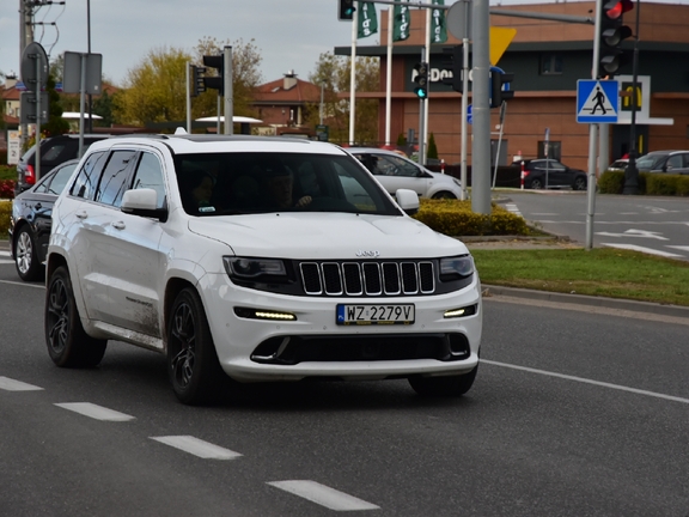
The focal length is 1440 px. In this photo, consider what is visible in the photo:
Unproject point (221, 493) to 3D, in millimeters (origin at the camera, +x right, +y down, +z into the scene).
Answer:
(-525, 1006, 6165)

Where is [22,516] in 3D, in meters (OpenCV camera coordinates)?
(-1.29, 1.03, 5.77)

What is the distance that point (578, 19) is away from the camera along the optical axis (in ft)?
93.0

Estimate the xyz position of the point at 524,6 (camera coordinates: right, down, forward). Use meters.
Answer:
(9.37, -13.11, 74.98)

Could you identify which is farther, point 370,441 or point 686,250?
point 686,250

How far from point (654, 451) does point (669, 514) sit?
146 cm

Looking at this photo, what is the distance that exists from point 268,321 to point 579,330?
604 centimetres

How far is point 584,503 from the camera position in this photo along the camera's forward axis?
6104 mm

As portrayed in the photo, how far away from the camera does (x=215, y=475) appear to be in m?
6.55

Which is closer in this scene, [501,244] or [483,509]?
[483,509]

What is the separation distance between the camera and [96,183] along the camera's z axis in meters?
10.4

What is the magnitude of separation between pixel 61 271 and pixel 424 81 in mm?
28767

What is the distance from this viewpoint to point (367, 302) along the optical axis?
811 cm

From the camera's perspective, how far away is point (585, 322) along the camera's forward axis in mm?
14285

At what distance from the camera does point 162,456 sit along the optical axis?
23.0 ft

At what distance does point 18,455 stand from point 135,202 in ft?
7.39

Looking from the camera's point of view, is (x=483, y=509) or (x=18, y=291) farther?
(x=18, y=291)

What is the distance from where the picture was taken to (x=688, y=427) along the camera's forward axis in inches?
323

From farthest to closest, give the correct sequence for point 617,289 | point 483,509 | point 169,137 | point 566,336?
point 617,289 → point 566,336 → point 169,137 → point 483,509

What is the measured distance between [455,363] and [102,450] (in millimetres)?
2311

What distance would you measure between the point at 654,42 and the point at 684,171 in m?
24.4

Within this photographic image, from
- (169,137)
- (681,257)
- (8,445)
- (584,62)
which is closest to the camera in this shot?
(8,445)

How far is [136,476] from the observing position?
6533 millimetres
